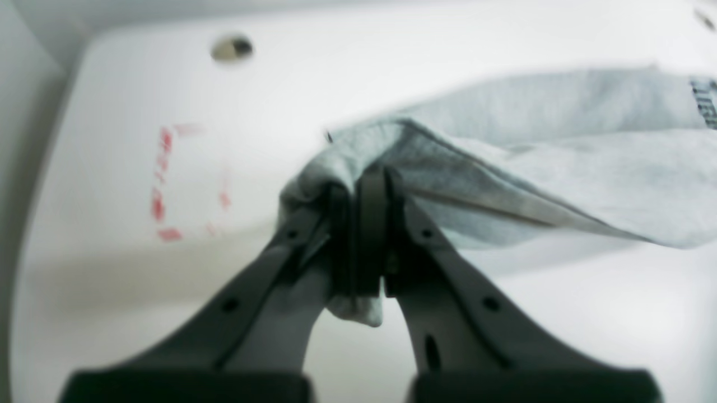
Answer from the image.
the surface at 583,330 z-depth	28.3 cm
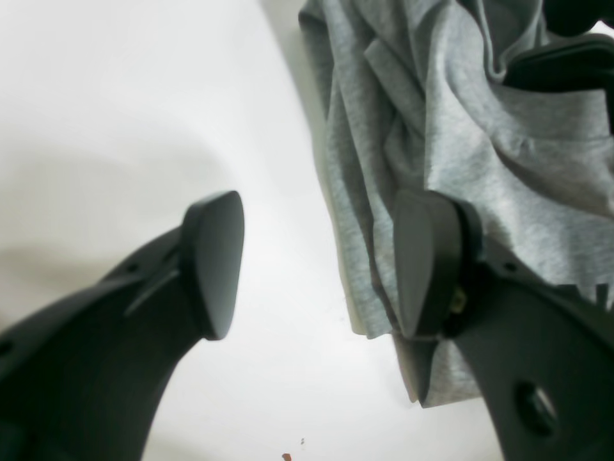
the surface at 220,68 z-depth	18.8 cm
